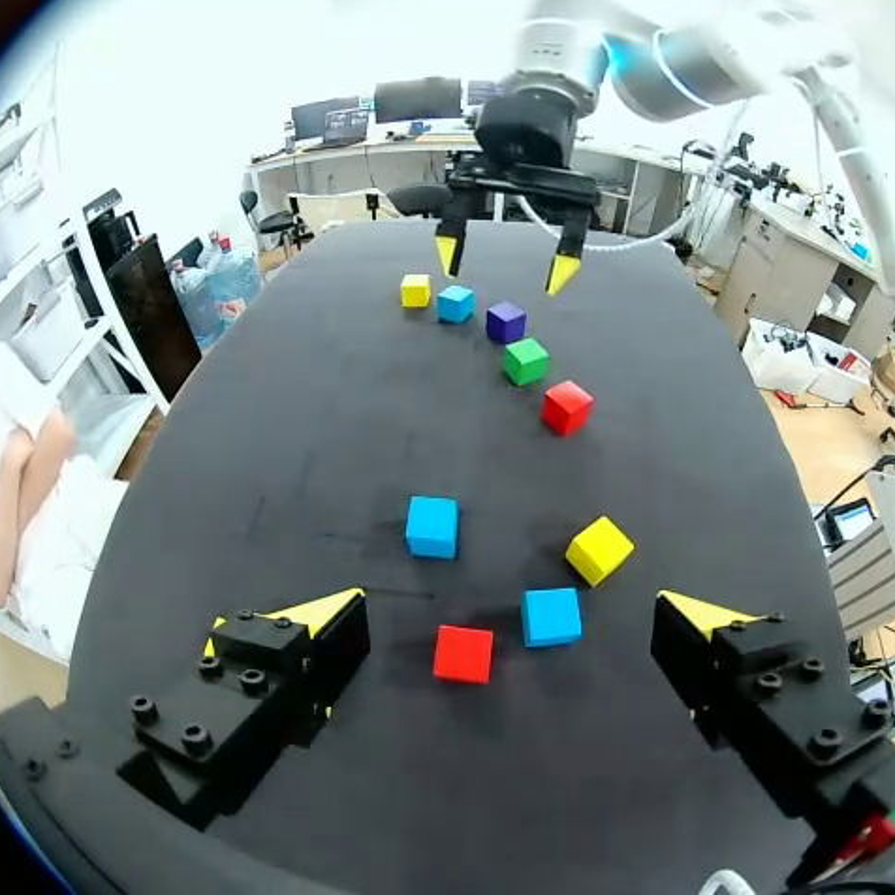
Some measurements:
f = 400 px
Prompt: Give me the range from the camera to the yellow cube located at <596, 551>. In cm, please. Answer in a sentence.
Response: The range from the camera to the yellow cube located at <596, 551> is 24.3 centimetres.

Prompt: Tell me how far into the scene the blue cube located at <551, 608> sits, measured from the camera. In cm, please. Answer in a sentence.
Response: From where the picture was taken, the blue cube located at <551, 608> is about 21.9 centimetres away.

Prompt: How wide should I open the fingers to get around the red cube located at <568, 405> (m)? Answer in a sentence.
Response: A gripper closing on the red cube located at <568, 405> needs an opening of about 0.044 metres.

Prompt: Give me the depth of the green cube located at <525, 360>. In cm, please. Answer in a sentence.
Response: The depth of the green cube located at <525, 360> is 35.6 centimetres.

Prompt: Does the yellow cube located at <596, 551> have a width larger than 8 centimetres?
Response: no

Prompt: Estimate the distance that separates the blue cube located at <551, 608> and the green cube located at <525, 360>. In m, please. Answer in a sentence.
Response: The green cube located at <525, 360> lies at a distance from the blue cube located at <551, 608> of about 0.224 metres.

